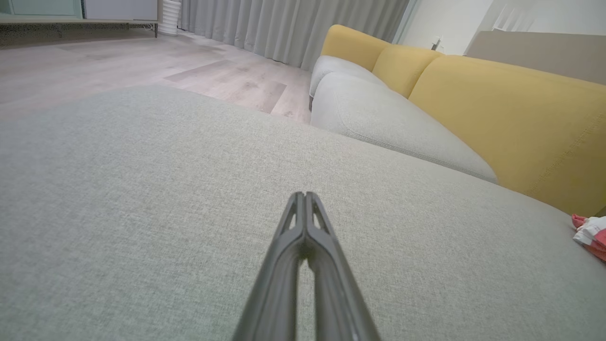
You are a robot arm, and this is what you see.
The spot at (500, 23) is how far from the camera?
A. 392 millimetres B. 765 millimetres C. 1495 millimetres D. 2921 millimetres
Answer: C
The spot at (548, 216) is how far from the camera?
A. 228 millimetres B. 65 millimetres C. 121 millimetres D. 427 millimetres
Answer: D
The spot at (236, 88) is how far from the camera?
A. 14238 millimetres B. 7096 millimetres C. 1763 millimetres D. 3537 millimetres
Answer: C
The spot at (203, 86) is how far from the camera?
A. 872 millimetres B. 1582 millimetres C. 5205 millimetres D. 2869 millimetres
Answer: B
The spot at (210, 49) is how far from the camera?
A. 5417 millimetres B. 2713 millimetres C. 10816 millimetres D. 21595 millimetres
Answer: B
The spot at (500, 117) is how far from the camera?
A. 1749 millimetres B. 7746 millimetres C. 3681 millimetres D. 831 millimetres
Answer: D
